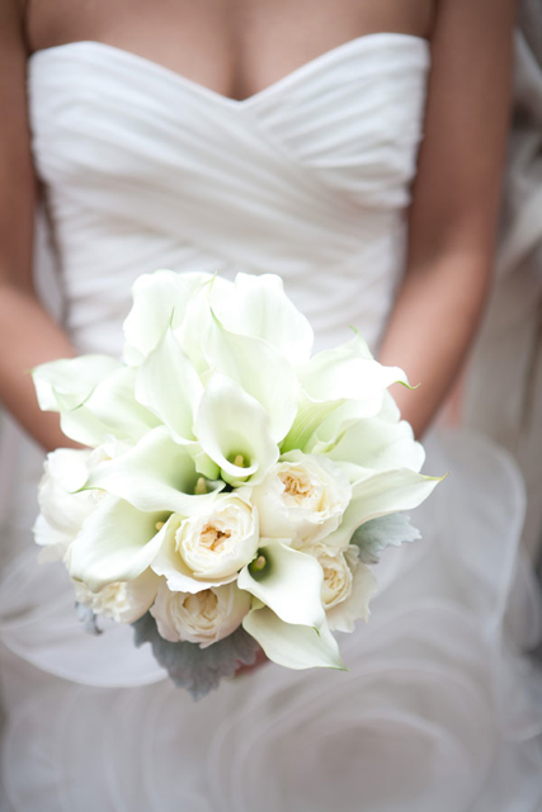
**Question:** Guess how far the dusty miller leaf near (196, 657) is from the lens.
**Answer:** 27.0 inches

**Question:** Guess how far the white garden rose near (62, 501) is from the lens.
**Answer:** 26.4 inches

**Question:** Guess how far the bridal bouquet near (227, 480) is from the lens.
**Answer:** 25.3 inches

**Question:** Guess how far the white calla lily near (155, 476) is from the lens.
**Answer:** 24.9 inches

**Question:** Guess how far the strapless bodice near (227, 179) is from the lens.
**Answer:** 38.3 inches

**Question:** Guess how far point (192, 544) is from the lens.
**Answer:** 24.0 inches

